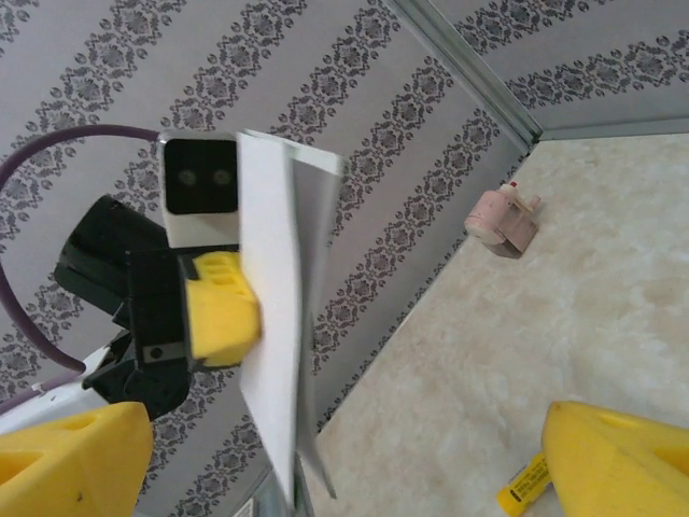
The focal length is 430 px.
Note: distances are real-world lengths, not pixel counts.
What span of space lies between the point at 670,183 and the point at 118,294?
0.57m

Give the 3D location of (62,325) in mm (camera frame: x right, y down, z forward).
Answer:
(-451, 100, 670)

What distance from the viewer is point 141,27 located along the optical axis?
60.7cm

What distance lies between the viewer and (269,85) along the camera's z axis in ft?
2.21

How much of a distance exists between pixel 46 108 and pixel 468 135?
683 mm

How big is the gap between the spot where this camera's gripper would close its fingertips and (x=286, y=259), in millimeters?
52

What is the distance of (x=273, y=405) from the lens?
0.502 feet

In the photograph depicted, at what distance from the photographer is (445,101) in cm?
75.8

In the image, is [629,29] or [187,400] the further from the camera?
[187,400]

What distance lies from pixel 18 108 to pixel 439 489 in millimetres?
751

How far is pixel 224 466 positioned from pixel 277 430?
2.487ft

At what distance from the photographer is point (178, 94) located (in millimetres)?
641

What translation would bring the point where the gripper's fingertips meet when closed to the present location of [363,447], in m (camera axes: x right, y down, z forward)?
(0.027, 0.242, 0.542)

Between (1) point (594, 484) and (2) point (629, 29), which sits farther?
(2) point (629, 29)

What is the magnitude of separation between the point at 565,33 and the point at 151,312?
24.20 inches

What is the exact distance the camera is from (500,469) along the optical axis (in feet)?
1.44

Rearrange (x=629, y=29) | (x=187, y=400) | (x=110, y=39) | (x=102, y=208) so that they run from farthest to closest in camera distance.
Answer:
(x=187, y=400) → (x=110, y=39) → (x=629, y=29) → (x=102, y=208)

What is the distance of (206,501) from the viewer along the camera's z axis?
80.7cm

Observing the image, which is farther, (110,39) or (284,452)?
(110,39)

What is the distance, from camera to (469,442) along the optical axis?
49.0 cm

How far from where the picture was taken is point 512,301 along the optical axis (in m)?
0.57

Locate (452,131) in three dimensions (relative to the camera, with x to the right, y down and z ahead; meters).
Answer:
(0.198, -0.240, 0.775)

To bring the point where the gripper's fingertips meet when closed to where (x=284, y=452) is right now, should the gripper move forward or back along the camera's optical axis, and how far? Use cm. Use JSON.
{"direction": "forward", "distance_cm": 4.9}

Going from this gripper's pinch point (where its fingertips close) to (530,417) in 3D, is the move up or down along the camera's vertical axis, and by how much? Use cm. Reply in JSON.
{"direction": "down", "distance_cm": 12.9}

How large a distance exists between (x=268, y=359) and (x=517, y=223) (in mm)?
517

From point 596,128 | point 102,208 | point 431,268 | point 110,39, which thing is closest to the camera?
point 102,208

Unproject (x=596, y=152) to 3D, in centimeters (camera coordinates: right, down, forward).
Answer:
(36.4, -16.0, 60.5)
